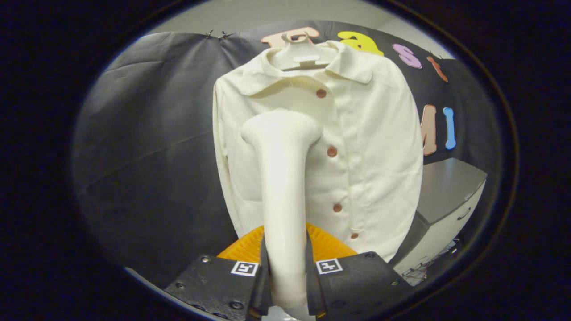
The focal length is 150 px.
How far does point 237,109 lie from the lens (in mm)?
202

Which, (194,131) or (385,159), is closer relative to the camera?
(385,159)

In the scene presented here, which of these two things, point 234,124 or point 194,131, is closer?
point 234,124

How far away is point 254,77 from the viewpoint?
17.9 centimetres

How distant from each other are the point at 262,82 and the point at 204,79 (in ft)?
1.24

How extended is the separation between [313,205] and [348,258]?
15.3 centimetres

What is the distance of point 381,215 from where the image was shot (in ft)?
0.66

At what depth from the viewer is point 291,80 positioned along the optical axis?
0.18 m

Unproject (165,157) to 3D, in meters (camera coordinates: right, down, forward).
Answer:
(-0.326, -0.027, 0.283)

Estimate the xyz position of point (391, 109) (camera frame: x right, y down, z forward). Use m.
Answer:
(0.158, -0.099, 0.167)

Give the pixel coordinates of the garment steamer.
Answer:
(282,187)

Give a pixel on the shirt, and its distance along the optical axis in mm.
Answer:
(366, 147), 187 mm

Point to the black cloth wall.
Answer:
(147, 133)

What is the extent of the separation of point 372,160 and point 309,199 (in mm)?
117

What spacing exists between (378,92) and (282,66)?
6.24 inches

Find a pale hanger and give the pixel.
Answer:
(297, 55)

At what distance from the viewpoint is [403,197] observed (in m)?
0.19

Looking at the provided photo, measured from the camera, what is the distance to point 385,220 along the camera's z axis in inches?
7.90

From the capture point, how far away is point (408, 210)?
191 millimetres

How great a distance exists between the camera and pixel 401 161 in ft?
0.59
